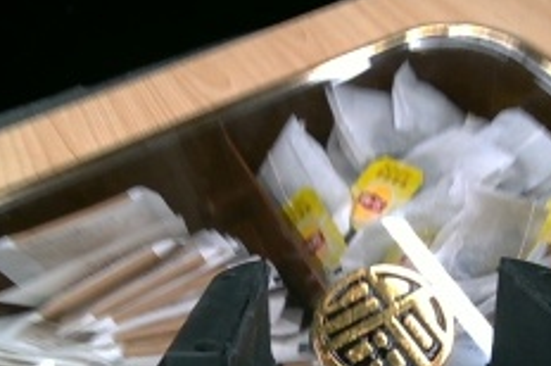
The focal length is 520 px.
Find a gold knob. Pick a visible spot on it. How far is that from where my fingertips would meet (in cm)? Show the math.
Where the fingertips would meet: pixel (379, 291), depth ≈ 11.2 cm
Gold knob: pixel (383, 324), depth ≈ 13.9 cm
Forward = object depth - fingertip depth = 13.9 - 11.2 = 2.7 cm
Right of the fingertips ≈ 0.3 cm
Down from the fingertips ≈ 1.0 cm
Total distance = sqrt(forward^2 + right^2 + down^2) = sqrt(2.7^2 + 0.3^2 + 1.0^2) = 2.9 cm
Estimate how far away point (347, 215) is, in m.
0.19
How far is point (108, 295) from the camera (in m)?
0.18
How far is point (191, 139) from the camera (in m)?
0.20
